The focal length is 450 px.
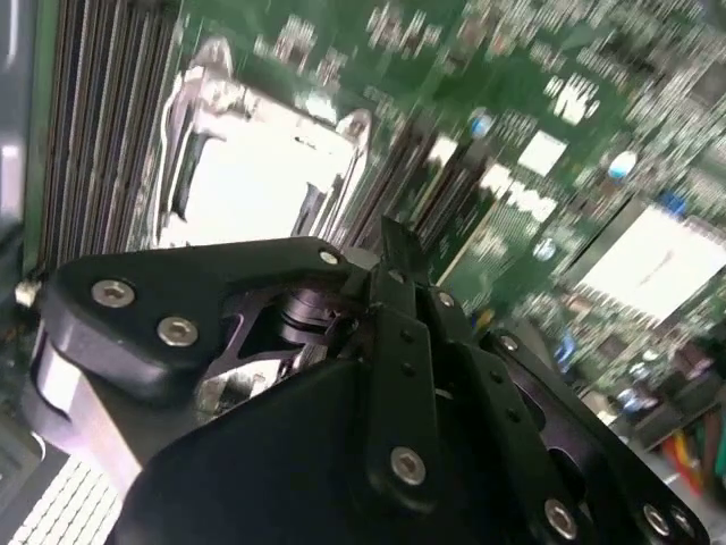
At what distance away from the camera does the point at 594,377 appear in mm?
225

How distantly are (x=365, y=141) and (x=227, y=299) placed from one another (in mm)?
103

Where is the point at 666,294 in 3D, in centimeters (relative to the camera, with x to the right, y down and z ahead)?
(12.7, 1.0, 18.5)

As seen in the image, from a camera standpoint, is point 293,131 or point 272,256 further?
point 293,131

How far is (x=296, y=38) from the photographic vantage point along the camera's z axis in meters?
0.154

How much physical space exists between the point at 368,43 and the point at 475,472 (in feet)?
0.450

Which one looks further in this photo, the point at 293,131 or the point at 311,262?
the point at 293,131

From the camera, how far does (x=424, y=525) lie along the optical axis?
2.43 inches

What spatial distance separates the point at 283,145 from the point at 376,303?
8.8 centimetres

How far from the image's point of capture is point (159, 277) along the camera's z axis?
0.261 feet

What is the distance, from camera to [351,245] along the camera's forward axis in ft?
0.639

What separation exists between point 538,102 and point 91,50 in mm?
161

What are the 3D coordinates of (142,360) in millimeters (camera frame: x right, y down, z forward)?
(-32, 13, 65)

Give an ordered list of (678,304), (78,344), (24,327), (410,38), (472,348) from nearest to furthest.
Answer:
(78,344) < (472,348) < (410,38) < (678,304) < (24,327)

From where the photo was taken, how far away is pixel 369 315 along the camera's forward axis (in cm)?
10.2

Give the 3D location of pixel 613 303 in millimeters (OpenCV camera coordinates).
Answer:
(113, 15, 199)

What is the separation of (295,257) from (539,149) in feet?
0.361

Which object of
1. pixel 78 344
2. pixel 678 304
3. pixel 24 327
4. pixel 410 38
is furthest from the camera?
pixel 24 327

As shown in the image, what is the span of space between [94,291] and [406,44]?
12.8 cm

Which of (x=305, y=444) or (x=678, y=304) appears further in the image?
(x=678, y=304)

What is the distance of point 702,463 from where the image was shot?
196 millimetres

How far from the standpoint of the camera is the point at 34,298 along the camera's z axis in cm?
20.7

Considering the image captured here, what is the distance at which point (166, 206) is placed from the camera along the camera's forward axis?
0.618 ft
